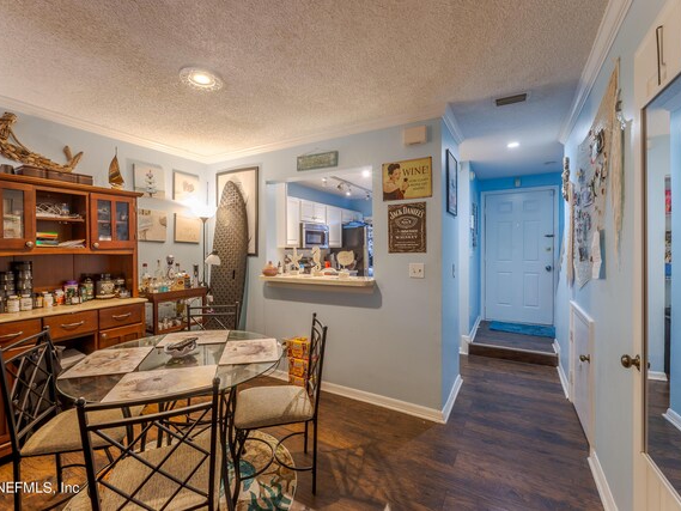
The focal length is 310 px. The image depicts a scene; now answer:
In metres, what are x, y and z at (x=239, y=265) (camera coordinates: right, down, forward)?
(-1.13, 0.11, 3.45)

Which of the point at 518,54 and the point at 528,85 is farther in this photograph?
the point at 528,85

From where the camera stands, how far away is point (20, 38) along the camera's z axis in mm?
1599

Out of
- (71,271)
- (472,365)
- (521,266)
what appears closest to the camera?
(71,271)

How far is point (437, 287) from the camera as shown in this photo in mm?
2558

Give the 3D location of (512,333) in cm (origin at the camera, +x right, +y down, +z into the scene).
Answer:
(250, 114, 463)

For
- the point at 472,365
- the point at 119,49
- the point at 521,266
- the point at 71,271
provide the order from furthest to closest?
the point at 521,266 > the point at 472,365 > the point at 71,271 > the point at 119,49

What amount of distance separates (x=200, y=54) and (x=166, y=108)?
0.89 m

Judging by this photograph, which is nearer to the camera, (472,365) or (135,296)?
(135,296)

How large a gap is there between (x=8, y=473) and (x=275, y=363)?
1.86 metres

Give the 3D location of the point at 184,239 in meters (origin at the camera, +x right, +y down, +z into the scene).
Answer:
(-1.80, -0.18, 3.53)

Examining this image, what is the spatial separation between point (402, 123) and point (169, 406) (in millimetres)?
2914

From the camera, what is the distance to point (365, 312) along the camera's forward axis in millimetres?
2861

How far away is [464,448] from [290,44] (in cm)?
277

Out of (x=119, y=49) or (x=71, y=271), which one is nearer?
(x=119, y=49)

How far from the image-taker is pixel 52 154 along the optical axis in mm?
2494

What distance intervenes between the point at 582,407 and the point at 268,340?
2383mm

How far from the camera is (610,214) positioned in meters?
1.66

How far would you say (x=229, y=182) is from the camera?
3592 mm

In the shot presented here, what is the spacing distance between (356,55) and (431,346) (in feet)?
7.07

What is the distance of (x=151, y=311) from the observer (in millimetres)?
3177

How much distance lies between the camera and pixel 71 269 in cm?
261

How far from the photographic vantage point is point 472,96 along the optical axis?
2343 mm
